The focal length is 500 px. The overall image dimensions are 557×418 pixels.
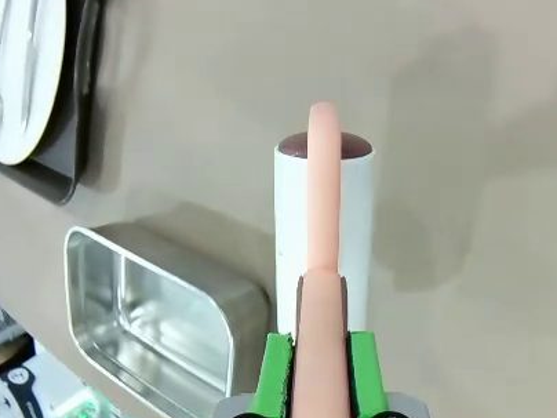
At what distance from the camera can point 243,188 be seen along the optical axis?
1.128 ft

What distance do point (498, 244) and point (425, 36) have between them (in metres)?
0.120

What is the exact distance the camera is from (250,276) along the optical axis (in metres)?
0.356

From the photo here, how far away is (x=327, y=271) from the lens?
0.162 meters

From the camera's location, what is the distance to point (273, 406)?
11.0 cm

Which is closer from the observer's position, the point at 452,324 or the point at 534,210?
the point at 534,210

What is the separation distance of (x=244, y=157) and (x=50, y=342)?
0.408 m

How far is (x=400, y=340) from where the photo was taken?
297 mm

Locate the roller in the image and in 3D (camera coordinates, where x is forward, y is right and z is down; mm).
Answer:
[323,218], at (164, 15, 3)

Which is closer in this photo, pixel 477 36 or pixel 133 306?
pixel 477 36

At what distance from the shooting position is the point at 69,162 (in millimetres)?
456

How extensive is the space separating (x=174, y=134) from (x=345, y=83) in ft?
0.480

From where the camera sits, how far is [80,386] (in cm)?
78.7

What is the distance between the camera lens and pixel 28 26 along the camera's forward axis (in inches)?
17.06

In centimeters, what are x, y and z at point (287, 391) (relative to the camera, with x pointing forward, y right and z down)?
(12.0, 0.2, 4.5)

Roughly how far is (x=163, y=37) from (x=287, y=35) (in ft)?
0.368

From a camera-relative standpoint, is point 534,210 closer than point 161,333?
Yes

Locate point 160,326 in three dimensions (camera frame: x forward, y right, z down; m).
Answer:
(0.429, -0.106, 0.102)
